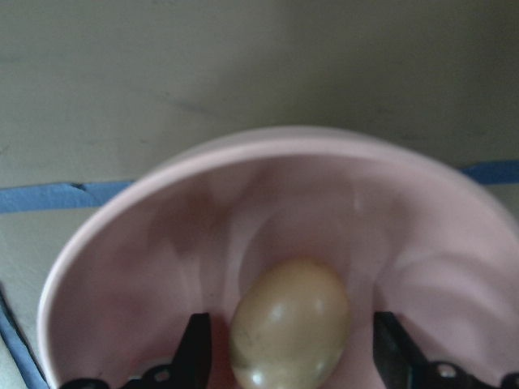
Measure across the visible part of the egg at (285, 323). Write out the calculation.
True span ≈ 4.3 cm
Edges: (231, 323), (349, 323)
Span in the image = 349 - 231 = 118 px
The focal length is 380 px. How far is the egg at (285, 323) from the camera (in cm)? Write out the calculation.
Distance = focal length * true span / span in the image = 380 * 4.3 / 118 = 13.8 cm
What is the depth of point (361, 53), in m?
0.118
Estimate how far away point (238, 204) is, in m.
0.134
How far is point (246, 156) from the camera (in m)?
0.079
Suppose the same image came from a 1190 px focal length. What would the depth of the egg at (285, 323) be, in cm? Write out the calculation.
Distance = focal length * true span / span in the image = 1190 * 4.3 / 118 = 43.4 cm
